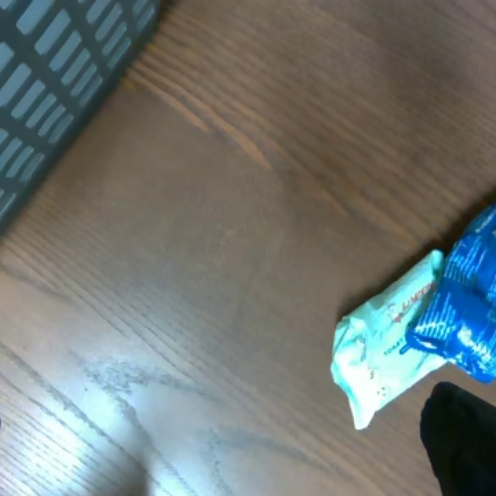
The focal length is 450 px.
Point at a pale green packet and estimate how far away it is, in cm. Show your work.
Location: (376, 367)
Endpoints: (368, 301), (425, 373)
Span in the image = sqrt((425 - 368)**2 + (373 - 301)**2) = 92 px
Real span ~ 6.6 cm
Depth = focal length * real span / span in the image = 450 * 6.6 / 92 = 32.3 cm
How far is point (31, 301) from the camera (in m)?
0.38
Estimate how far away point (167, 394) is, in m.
0.37
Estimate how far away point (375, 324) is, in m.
0.33
